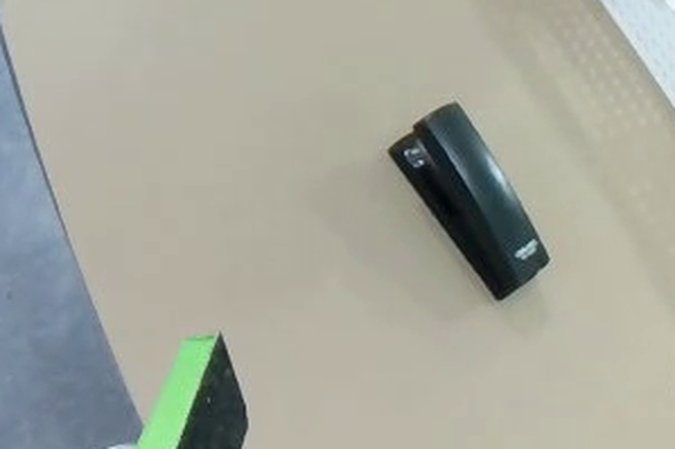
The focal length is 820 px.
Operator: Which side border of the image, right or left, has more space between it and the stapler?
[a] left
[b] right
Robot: a
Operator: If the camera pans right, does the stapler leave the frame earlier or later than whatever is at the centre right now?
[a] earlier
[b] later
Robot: b
